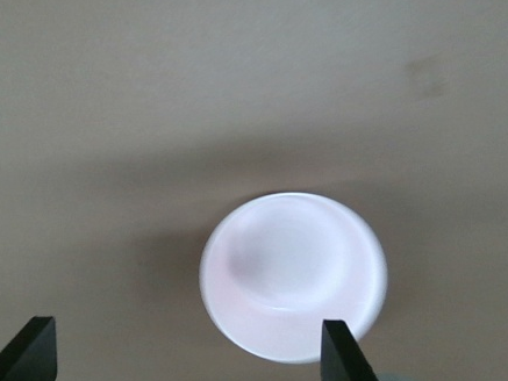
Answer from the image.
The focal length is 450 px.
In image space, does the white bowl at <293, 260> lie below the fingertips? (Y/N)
N.
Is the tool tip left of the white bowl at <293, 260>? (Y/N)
Y
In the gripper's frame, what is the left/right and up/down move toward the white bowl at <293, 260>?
Move the gripper 66 mm to the right and 30 mm down.
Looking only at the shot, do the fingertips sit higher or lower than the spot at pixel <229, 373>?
In the shot, the fingertips appear higher than the spot at pixel <229, 373>.
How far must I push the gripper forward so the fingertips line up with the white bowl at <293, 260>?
About 173 mm along the axis.
